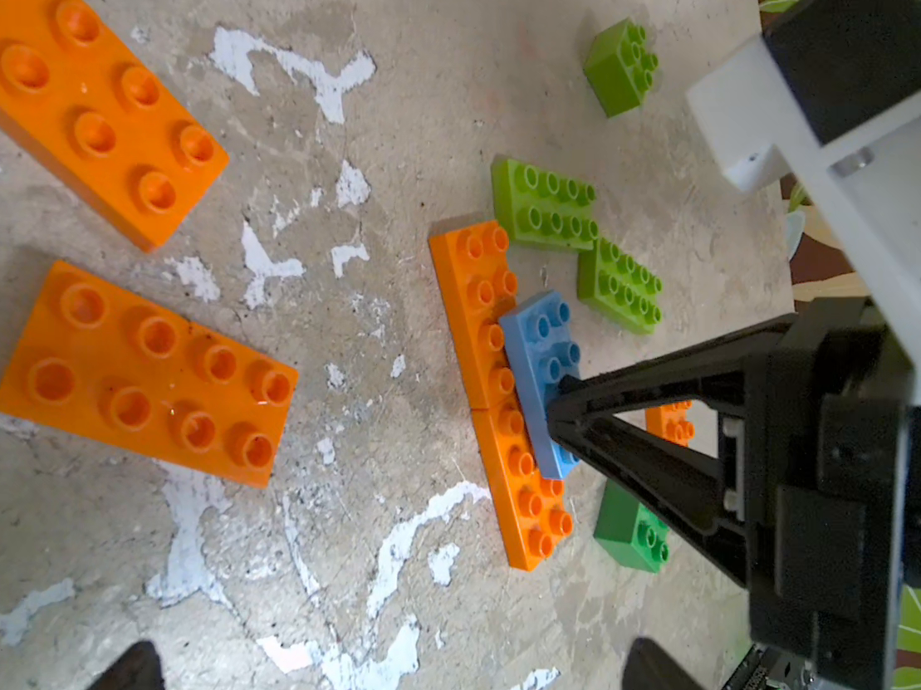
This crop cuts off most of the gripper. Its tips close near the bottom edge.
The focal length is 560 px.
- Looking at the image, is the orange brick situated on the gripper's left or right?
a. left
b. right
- a.
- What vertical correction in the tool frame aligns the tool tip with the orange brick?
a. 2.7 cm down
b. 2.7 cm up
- b.
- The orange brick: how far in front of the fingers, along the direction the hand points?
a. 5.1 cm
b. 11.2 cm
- a.
